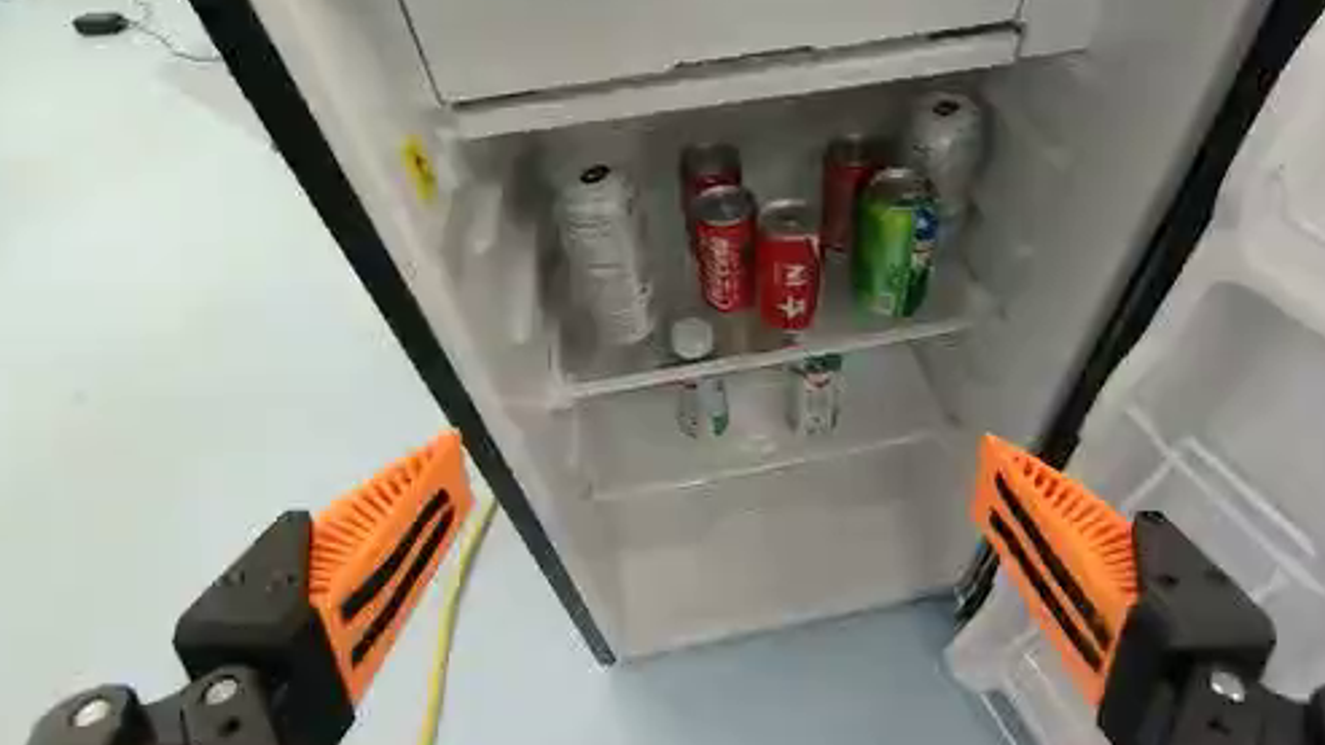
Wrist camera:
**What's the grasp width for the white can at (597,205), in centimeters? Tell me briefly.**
The white can at (597,205) has a width of 6.2cm.

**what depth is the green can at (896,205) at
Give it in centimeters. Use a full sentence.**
The camera sees the green can at (896,205) at a depth of 48.7cm.

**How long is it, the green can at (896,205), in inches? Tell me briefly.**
Tip to tip, the green can at (896,205) measures about 4.9in.

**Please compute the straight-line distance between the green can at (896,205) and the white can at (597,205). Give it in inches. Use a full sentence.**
The white can at (597,205) lies at a distance from the green can at (896,205) of about 8.8in.

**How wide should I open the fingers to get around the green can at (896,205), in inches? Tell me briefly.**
The width of the green can at (896,205) is 2.4in.

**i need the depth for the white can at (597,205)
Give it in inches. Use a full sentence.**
The white can at (597,205) has a depth from the camera of 18.2in.

